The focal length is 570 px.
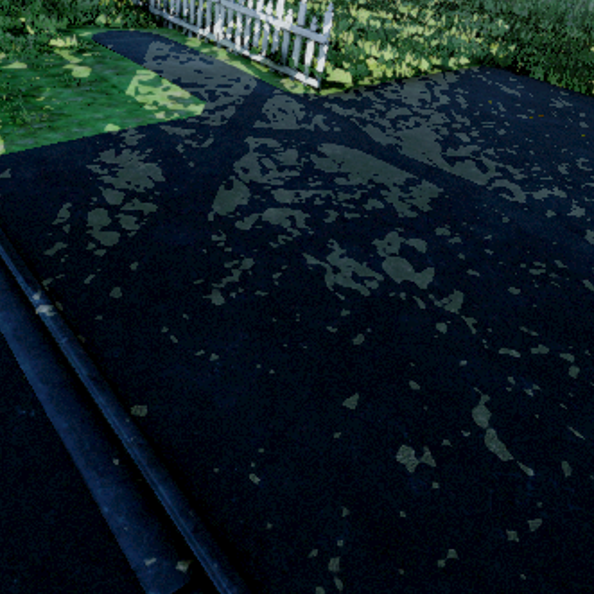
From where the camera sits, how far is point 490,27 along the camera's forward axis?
10.8m

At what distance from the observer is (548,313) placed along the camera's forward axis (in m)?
4.05

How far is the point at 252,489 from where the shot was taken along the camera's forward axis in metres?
2.80

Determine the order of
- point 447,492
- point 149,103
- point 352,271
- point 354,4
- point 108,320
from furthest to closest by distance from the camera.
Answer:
point 354,4 → point 149,103 → point 352,271 → point 108,320 → point 447,492

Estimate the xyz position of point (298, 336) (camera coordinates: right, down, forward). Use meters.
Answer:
(0.00, 0.21, 3.58)

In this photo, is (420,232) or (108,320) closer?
(108,320)

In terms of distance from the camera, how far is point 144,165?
16.5ft

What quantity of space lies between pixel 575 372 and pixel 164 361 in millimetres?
2436

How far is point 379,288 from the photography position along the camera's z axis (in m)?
4.04

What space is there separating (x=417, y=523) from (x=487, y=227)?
2907 mm

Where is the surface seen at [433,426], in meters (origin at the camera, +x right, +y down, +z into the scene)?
(0.70, 0.64, 3.17)

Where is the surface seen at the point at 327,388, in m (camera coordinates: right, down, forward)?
(0.16, 0.47, 3.29)

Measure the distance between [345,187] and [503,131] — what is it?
9.23ft

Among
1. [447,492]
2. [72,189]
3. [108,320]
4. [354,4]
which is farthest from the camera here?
[354,4]

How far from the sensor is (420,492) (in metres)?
2.88

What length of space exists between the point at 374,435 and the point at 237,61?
6592 mm

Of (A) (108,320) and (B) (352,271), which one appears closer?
(A) (108,320)

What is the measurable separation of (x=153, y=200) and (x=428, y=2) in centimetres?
1201

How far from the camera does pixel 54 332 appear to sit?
10.9 ft

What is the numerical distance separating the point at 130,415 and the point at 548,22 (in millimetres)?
13187

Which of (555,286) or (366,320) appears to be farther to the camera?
(555,286)

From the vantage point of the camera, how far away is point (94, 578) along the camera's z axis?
2421 millimetres

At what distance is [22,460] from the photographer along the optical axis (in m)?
2.75
